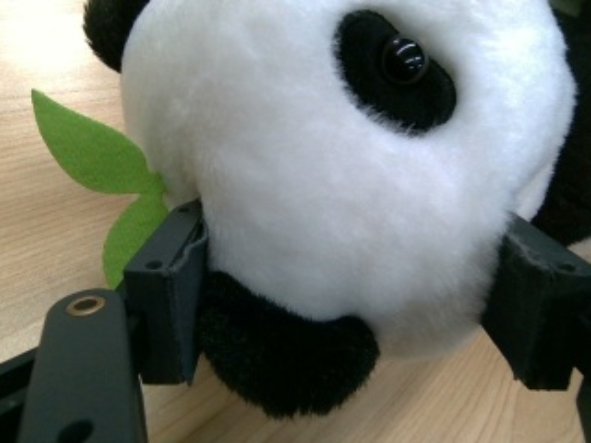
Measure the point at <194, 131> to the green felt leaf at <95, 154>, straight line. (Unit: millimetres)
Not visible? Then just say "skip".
28mm
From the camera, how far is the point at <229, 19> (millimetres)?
87mm
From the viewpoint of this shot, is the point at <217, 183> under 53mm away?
no
